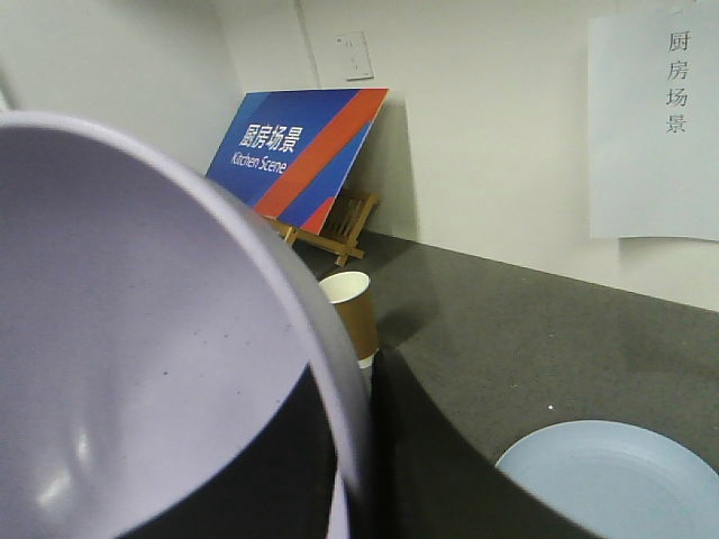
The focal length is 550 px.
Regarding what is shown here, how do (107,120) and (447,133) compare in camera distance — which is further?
(107,120)

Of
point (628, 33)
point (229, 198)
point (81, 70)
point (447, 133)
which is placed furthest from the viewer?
point (81, 70)

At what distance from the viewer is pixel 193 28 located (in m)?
1.374

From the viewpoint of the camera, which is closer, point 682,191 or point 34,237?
point 34,237

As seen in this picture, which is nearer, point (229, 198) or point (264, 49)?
point (229, 198)

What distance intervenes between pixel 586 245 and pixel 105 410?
0.859m

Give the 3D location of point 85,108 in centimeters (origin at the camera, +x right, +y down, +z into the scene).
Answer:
(-61.3, -32.2, 125.9)

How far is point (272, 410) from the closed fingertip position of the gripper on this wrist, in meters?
0.044

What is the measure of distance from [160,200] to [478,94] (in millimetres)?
863

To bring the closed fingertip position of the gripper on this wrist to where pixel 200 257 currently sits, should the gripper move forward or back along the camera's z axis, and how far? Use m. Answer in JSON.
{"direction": "forward", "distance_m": 0.030}

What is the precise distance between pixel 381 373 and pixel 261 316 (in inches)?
2.15

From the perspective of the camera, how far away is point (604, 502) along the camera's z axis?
1.829 ft

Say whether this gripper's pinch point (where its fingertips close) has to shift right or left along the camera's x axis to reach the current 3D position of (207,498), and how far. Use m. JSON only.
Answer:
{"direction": "left", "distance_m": 0.018}

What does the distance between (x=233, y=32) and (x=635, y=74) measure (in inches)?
39.97

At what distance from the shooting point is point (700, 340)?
0.741m

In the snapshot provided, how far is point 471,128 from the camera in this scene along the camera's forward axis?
0.970 m

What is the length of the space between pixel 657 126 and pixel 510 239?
35.7 cm

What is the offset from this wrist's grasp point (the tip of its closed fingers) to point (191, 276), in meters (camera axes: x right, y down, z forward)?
(-0.047, -0.023, 0.035)

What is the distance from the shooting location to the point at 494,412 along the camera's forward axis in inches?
28.10

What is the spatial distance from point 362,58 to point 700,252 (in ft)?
2.233

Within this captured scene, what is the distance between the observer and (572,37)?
2.515ft

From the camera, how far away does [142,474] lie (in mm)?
167

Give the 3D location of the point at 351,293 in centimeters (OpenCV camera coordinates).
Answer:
(-1.2, 6.7, 87.3)

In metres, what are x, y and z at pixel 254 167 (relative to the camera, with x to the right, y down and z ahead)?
(-0.240, -0.192, 1.275)

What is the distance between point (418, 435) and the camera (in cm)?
8.3

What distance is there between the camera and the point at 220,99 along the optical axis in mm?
1459

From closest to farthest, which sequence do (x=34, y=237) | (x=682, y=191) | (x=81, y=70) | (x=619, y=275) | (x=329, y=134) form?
1. (x=34, y=237)
2. (x=682, y=191)
3. (x=619, y=275)
4. (x=329, y=134)
5. (x=81, y=70)
